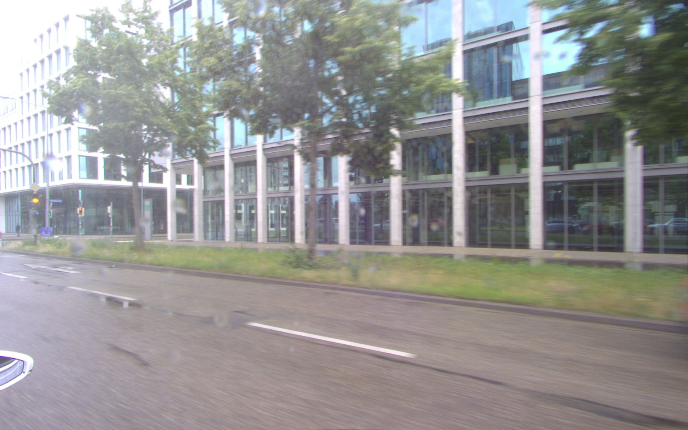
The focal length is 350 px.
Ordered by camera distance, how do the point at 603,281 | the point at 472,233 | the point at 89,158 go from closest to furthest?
the point at 603,281 < the point at 472,233 < the point at 89,158

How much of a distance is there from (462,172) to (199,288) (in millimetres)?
15108

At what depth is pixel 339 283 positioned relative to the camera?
8.41 metres

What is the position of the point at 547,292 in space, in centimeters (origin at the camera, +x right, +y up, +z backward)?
(401, -135, -695)

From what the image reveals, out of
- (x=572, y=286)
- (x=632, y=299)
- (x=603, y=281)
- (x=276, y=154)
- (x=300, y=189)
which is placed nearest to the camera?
(x=632, y=299)

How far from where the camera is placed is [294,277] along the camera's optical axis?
9.35m

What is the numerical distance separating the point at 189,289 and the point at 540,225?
52.3 feet

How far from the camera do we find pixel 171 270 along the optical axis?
11471 millimetres

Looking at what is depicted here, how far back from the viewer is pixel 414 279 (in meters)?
8.71

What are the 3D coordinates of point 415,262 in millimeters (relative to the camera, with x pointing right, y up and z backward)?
(2450, -1363, -12194)

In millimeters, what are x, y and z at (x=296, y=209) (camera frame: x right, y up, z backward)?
(-3429, 871, -25193)

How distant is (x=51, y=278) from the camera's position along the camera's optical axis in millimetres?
9724

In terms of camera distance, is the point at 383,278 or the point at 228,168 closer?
the point at 383,278

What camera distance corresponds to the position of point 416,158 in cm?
2412

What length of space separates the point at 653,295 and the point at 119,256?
54.9 ft

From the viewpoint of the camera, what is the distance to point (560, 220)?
60.2ft

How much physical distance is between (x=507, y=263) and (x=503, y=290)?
498 cm

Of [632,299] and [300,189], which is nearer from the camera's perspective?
[632,299]

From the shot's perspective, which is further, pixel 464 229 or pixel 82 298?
pixel 464 229

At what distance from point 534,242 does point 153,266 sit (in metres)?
16.7

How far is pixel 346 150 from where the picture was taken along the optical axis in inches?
468

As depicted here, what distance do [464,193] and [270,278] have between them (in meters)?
13.5

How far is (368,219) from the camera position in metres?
26.1
